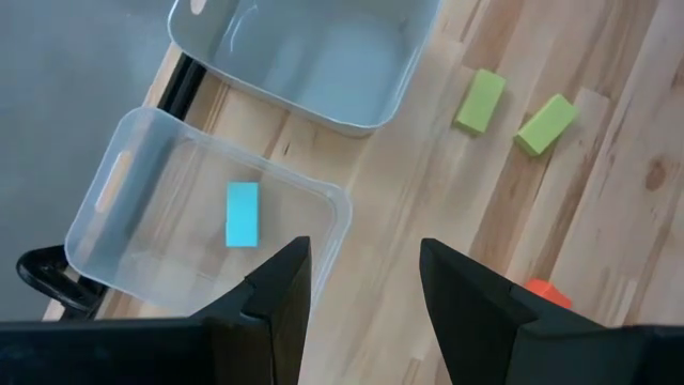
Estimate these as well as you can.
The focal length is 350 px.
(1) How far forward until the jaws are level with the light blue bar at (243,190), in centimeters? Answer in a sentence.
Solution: Depth-wise, along the approach, the light blue bar at (243,190) lies in front of the fingers by 20.8 centimeters.
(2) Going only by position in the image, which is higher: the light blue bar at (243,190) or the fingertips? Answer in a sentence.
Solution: The light blue bar at (243,190) is higher in the image.
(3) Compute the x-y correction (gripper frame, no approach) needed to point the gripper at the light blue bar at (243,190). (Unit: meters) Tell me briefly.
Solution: The gripper should go 0.105 meters left and 0.050 meters down.
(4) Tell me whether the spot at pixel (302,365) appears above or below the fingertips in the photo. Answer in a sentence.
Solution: The spot at pixel (302,365) appears below the fingertips in the photo.
